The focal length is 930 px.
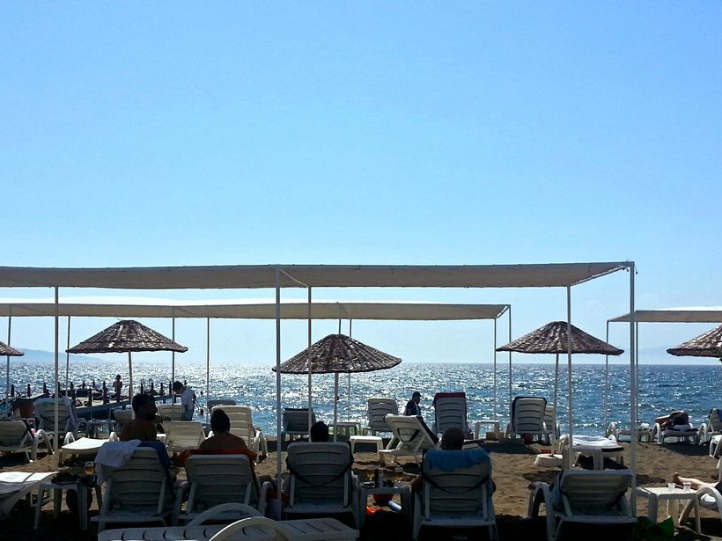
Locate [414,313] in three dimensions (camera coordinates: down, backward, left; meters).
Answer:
(0.55, -11.78, -0.67)

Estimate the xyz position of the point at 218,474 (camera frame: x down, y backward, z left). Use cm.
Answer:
(140, -636, 97)

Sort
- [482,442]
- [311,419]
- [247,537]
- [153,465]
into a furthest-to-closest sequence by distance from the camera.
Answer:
[482,442], [311,419], [153,465], [247,537]

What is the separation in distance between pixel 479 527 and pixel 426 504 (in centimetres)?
38

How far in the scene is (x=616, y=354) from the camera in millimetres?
13741

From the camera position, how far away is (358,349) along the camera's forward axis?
10.8 meters

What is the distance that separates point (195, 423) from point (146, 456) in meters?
3.60

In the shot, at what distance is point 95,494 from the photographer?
7.74 m

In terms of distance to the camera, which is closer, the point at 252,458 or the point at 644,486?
the point at 252,458

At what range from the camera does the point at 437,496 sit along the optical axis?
20.5ft

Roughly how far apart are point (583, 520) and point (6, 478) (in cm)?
439

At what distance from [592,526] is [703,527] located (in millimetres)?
1163

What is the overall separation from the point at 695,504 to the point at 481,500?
5.46 ft

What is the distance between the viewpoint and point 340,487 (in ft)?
21.7

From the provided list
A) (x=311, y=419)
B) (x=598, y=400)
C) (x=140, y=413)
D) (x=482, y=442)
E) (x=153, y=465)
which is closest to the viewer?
(x=153, y=465)

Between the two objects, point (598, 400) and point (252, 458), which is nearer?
point (252, 458)

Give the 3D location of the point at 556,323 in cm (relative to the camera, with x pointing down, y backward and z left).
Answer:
(73, -1298, -271)

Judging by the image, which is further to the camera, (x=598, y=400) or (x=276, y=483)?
(x=598, y=400)

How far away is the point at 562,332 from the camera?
1268cm

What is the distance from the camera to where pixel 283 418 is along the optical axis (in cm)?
1200

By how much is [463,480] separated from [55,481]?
304cm

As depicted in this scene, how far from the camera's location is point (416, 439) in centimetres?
998

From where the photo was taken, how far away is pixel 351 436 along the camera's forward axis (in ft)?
41.9
